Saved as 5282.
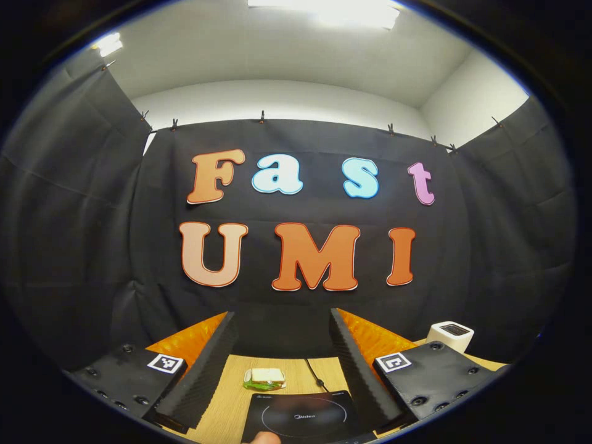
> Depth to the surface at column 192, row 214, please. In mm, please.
800 mm.
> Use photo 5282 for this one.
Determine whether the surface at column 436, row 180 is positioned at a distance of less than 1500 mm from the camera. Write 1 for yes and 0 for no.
1
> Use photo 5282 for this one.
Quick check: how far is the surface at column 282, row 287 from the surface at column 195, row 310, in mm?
414 mm.
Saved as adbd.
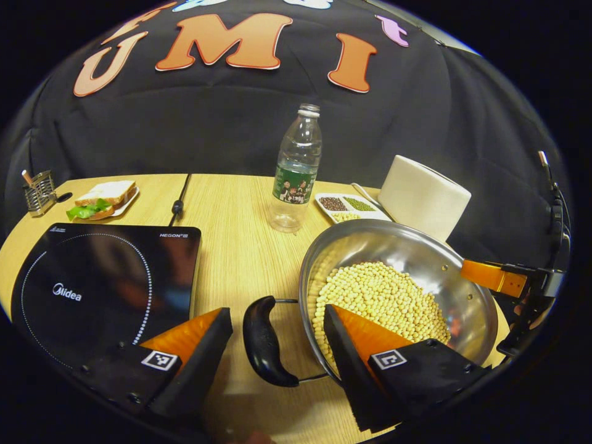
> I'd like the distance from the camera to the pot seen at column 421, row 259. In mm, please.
274 mm.
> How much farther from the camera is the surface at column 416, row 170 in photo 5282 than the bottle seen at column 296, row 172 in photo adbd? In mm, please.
602 mm.
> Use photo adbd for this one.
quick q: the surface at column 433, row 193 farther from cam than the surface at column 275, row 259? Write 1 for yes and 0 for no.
1
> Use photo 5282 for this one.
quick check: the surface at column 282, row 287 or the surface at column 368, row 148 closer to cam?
The surface at column 282, row 287.
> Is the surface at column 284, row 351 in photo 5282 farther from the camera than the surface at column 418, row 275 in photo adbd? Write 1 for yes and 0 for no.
1
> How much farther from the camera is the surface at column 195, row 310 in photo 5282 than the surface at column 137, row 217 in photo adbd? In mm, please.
433 mm.
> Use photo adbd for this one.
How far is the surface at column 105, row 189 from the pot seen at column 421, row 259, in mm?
614 mm.
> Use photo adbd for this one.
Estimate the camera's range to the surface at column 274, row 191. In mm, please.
316 mm.
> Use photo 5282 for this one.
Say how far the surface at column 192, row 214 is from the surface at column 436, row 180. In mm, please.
1253 mm.
